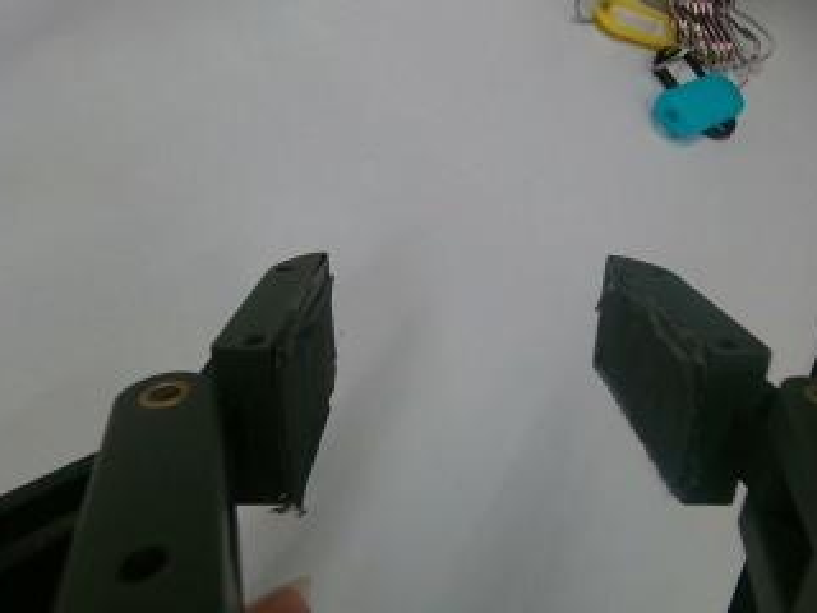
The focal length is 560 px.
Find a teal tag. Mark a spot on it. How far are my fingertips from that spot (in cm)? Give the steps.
Where the fingertips would meet: at (456, 282), depth ≈ 10.8 cm
Teal tag: at (698, 105), depth ≈ 22.1 cm
Ahead = object depth - fingertip depth = 22.1 - 10.8 = 11.3 cm
Right of the fingertips ≈ 10.2 cm
Down from the fingertips ≈ -7.6 cm
Total distance = √(ahead² + right² + down²) = √(11.3² + 10.2² + (-7.6)²) = 17.0 cm
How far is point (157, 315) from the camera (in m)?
0.149
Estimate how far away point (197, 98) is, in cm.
17.6
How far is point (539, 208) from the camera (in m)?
0.194
